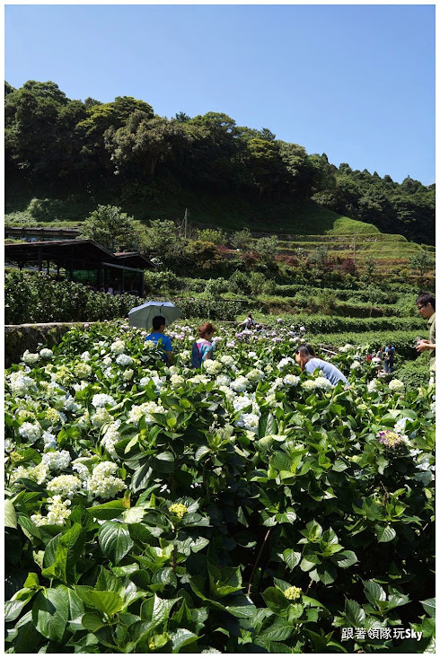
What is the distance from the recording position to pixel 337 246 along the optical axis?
41000 millimetres

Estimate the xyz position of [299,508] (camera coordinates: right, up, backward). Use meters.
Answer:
(0.25, -0.56, -1.38)

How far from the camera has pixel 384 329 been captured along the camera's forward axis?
21594 millimetres

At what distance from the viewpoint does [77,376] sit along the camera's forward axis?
2492 millimetres

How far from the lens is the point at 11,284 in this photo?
22.2 ft

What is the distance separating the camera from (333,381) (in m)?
2.99

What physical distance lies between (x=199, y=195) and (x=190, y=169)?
2872mm

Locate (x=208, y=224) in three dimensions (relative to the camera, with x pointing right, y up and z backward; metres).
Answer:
(-1.08, 10.01, -42.34)

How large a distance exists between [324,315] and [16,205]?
3356 centimetres

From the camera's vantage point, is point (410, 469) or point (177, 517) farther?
point (410, 469)

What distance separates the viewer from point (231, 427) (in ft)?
4.56

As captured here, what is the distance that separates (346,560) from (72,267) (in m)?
15.1

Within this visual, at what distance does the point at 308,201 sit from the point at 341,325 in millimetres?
35872

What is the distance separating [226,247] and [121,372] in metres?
32.6

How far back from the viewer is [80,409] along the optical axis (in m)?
1.92

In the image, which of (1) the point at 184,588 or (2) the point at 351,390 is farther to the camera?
(2) the point at 351,390

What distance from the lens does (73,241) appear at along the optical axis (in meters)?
14.1

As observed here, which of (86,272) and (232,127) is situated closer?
(86,272)

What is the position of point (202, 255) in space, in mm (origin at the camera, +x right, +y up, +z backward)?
(-1132, 4758, -28469)

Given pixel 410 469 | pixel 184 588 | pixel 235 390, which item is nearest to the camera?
pixel 184 588

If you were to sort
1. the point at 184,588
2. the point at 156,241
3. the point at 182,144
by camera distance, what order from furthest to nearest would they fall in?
the point at 182,144
the point at 156,241
the point at 184,588

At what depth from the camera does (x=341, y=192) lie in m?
54.8

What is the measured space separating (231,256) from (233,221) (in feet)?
53.7
